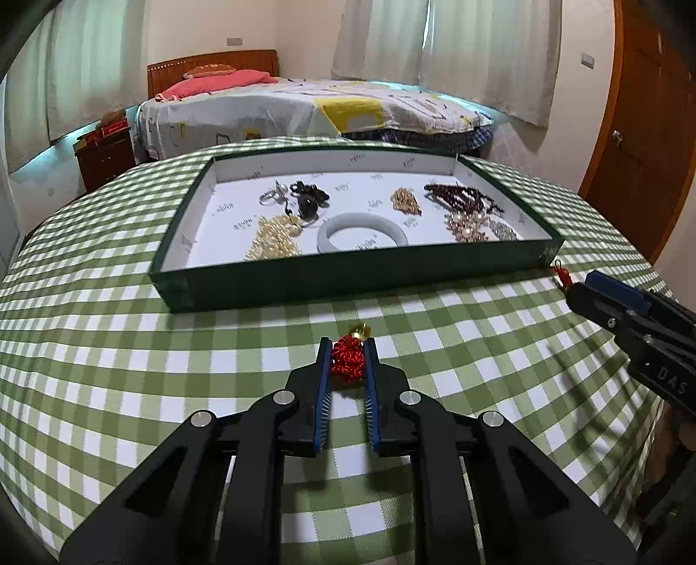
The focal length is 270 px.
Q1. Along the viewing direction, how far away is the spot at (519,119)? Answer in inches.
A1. The camera is 46.9 in from the spot at (519,119).

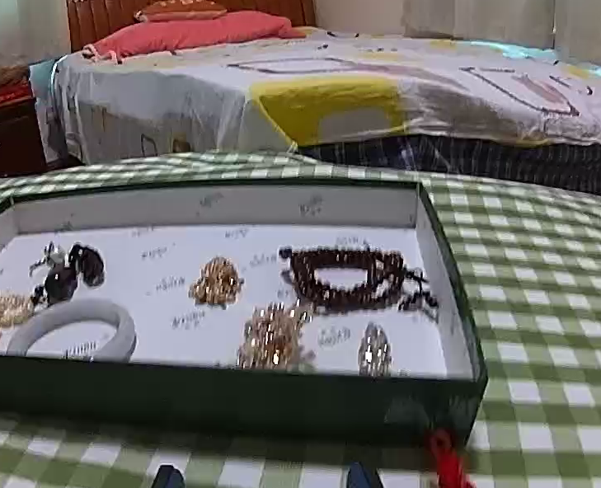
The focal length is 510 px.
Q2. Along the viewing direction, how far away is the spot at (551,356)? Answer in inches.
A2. The camera is 8.9 in from the spot at (551,356).

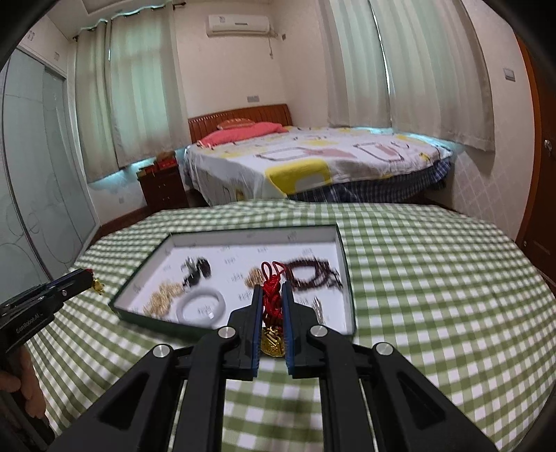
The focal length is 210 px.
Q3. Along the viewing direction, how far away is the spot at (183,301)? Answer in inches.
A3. The camera is 10.9 in from the spot at (183,301).

